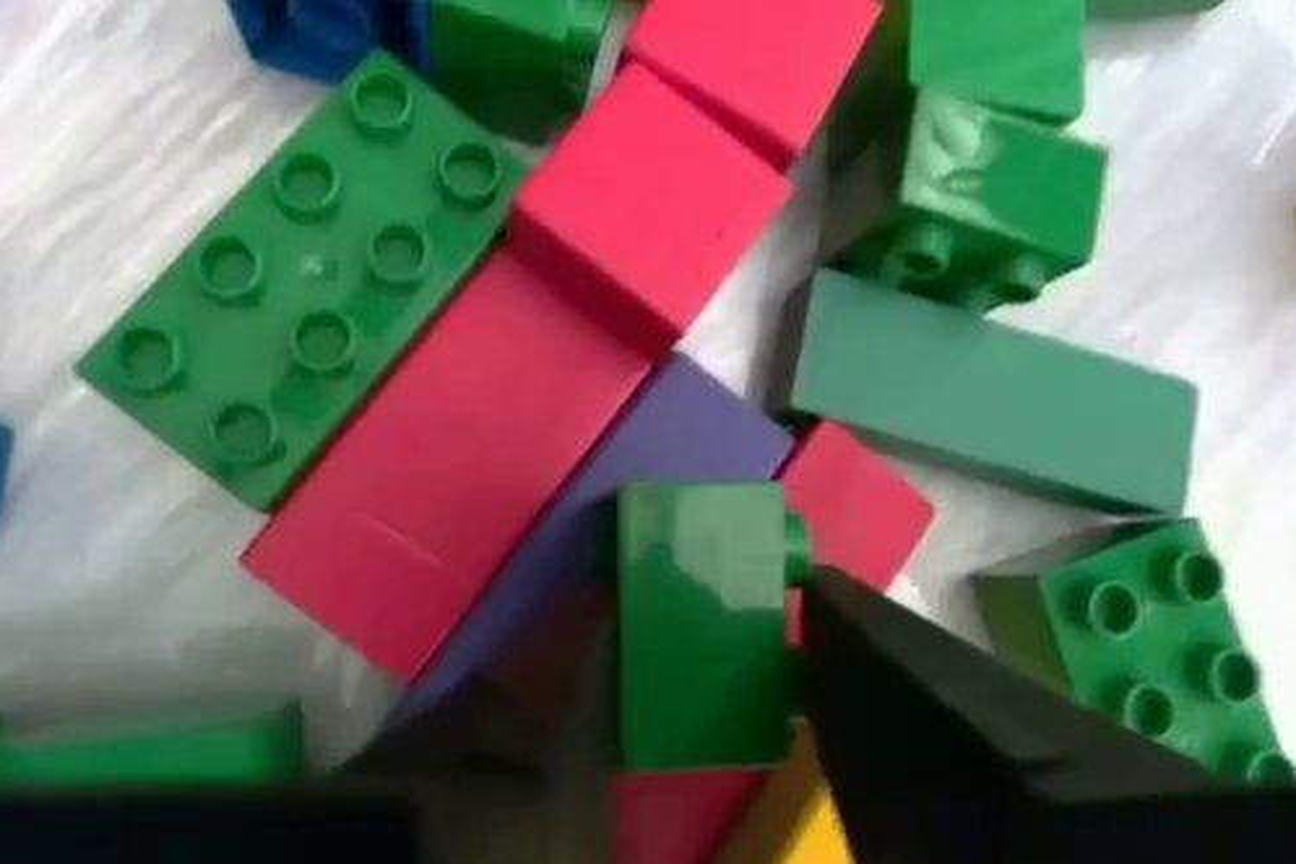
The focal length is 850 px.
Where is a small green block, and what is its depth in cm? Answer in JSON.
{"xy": [696, 628], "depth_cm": 9.6}
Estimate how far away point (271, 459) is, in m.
0.116
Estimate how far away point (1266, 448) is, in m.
0.167
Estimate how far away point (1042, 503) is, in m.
0.154
